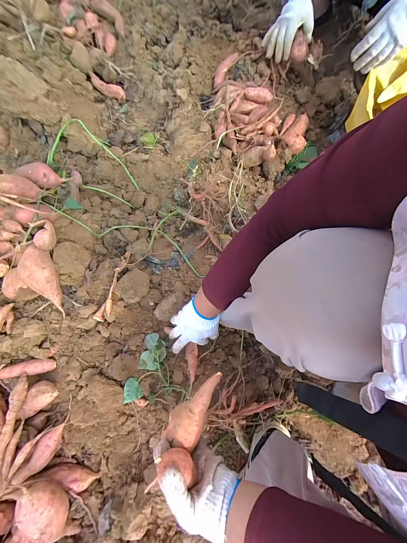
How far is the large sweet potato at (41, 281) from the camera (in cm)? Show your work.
Opposite edges: (32, 244), (63, 317)
Real size ≈ 18.6 cm
Size in the image = sqrt((63 - 32)^2 + (317 - 244)^2) = 79 px
Focal length ≈ 220 px
Depth = focal length * real size / size in the image = 220 * 18.6 / 79 = 51.8 cm
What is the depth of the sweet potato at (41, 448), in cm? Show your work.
Opposite edges: (65, 419), (11, 484)
Real size ≈ 18.7 cm
Size in the image = sqrt((65 - 11)^2 + (484 - 419)^2) = 85 px
Depth = focal length * real size / size in the image = 220 * 18.7 / 85 = 48.4 cm
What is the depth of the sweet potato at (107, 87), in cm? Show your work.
Opposite edges: (90, 80), (126, 97)
Real size ≈ 14.8 cm
Size in the image = sqrt((126 - 90)^2 + (97 - 80)^2) = 40 px
Depth = focal length * real size / size in the image = 220 * 14.8 / 40 = 81.4 cm
